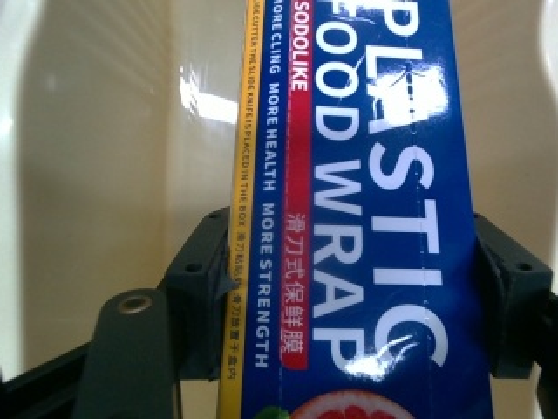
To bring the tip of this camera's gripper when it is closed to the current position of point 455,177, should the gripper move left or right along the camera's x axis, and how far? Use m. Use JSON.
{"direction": "right", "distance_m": 0.025}

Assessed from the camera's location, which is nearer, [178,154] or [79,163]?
[79,163]

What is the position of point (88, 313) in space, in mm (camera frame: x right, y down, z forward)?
(-67, 37, 137)

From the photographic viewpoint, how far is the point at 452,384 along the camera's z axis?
7.4 centimetres

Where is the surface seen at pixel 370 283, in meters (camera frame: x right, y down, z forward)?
(0.020, 0.016, 0.080)

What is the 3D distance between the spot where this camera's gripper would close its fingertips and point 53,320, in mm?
87

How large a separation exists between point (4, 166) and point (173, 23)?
0.18 metres

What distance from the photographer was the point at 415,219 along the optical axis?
0.08 meters

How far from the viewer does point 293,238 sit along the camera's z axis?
0.08 metres

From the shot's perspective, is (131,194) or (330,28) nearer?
(330,28)

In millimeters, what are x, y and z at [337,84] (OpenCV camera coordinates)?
(15, -31, 93)

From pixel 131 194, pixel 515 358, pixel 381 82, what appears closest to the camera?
pixel 515 358

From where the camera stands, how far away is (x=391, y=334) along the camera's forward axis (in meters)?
0.08

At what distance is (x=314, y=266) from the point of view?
3.20 inches

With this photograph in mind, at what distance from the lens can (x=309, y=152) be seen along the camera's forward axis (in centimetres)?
8.9

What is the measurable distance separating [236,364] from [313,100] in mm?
62

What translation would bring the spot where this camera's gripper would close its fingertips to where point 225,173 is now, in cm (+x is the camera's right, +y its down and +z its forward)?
(-5.1, -3.1, 14.2)

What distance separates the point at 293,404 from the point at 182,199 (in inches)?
7.67

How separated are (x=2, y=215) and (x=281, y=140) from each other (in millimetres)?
71

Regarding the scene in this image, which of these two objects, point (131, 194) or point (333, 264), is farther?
point (131, 194)

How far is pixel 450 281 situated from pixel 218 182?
0.635 feet

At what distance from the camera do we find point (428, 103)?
0.302 feet

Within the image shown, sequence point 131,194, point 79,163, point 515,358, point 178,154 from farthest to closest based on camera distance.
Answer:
point 178,154 → point 131,194 → point 79,163 → point 515,358

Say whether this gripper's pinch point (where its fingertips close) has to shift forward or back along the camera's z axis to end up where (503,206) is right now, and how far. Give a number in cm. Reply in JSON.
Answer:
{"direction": "forward", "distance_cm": 2.4}

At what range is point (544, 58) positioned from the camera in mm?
120

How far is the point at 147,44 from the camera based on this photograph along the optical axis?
198 millimetres

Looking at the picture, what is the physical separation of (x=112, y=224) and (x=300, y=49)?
110mm
